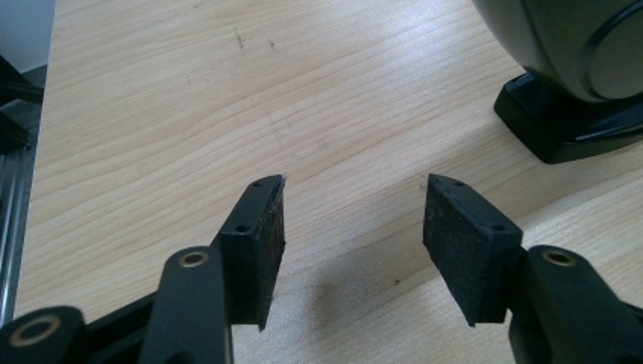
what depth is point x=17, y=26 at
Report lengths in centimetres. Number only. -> 110.0
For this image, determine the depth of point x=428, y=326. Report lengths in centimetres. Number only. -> 12.4
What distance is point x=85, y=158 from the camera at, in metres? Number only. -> 0.200
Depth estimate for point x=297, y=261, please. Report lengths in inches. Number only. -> 5.7
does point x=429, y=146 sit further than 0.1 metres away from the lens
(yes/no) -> yes
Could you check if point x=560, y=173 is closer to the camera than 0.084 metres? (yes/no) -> no
